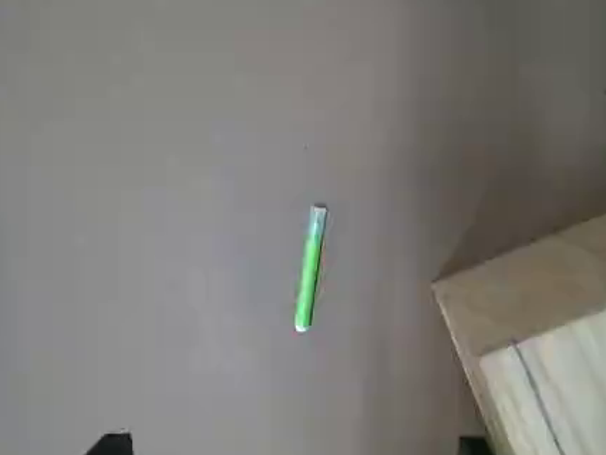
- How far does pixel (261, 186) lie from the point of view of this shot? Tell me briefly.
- Depth: 57.1 centimeters.
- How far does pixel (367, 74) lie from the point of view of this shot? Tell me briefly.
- Depth: 54.7 centimeters.
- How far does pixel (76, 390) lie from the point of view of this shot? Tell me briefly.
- Depth: 61.8 centimeters.
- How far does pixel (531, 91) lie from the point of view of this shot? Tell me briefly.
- Depth: 53.7 centimeters.
